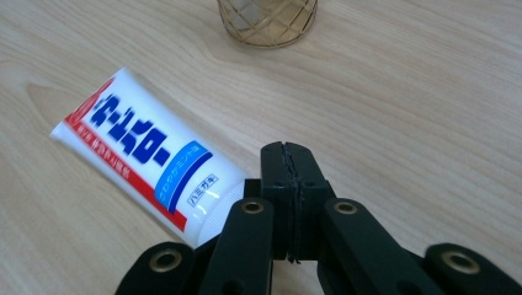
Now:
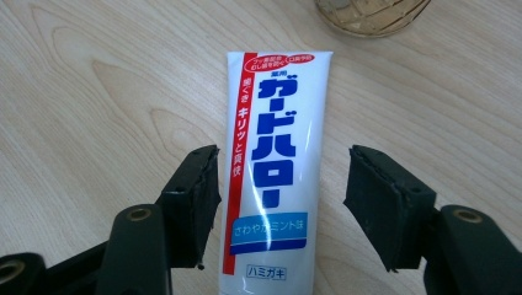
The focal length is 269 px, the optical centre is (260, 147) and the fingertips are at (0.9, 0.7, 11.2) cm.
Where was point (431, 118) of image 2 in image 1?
[323, 106]
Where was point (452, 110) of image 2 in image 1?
[341, 98]
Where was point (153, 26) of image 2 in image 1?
[87, 55]
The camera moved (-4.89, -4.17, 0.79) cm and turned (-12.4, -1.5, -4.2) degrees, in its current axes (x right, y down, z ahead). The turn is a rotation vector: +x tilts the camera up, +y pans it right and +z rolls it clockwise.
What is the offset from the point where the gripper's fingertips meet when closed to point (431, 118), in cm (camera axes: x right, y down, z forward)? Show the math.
In image 1: (323, 106)
Lens distortion: small
Corrected for the turn = (323, 106) rotated by (12.4, 1.5, 4.2) degrees = (340, 48)
Disparity in x = 340 − 431 = -91 px
Pixels from centre = 340 − 260 = 80 px
Depth = (focal length × move right − pixels from centre × move ahead) ÷ disparity = (269 × (-4.89) − 80 × 0.79) ÷ (-91) = (-1315.41 − 63.2) ÷ (-91) = -1378.61 ÷ (-91) = 15.1 cm
Right of the camera = (x − centre x) × depth ÷ focal length = (431 − 260) × 15.1 ÷ 269 = 9.6 cm
Down from the camera = (y − centre y) × depth ÷ focal length = (118 − 147) × 15.1 ÷ 269 = -1.6 cm
From the fingertips = (right, down, depth) − fingertips = (9.6, -1.6, 15.1) − (0.9, 0.7, 11.2) = (8.7, -2.3, 3.9) cm
Between the fingers? no
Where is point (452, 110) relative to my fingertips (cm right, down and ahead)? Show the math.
In image 1: (341, 98)
Lens distortion: small
Corrected for the turn = (341, 98) rotated by (12.4, 1.5, 4.2) degrees = (360, 41)
Disparity in x = 360 − 452 = -92 px
Pixels from centre = 360 − 260 = 100 px
Depth = (focal length × move right − pixels from centre × move ahead) ÷ disparity = (269 × (-4.89) − 100 × 0.79) ÷ (-92) = (-1315.41 − 79) ÷ (-92) = -1394.41 ÷ (-92) = 15.2 cm
Right of the camera ≈ 11.0 cm
Down from the camera ≈ -2.1 cm
From the fingertips = (right, down, depth) − fingertips = (11.0, -2.1, 15.2) − (0.9, 0.7, 11.2) = (10.1, -2.8, 4.0) cm
Between the fingers? no
